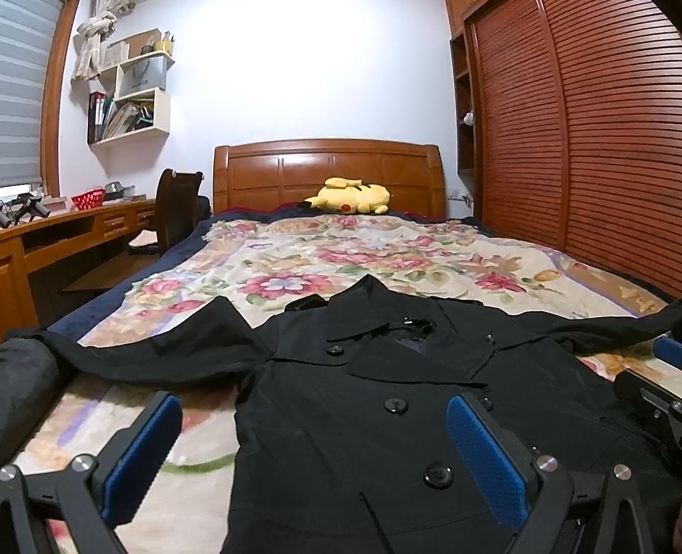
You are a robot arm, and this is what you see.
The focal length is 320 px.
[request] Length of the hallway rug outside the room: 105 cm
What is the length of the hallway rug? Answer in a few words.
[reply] 105 cm
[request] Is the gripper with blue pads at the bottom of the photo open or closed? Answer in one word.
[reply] Open
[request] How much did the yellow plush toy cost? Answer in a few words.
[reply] Can't tell from the photo.
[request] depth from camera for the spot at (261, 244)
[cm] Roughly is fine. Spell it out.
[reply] One hundred twenty centimetres
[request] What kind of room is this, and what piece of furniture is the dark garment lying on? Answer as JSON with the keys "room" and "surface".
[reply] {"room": "bedroom", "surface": "bed"}
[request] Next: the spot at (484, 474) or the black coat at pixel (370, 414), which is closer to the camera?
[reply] The spot at (484, 474)
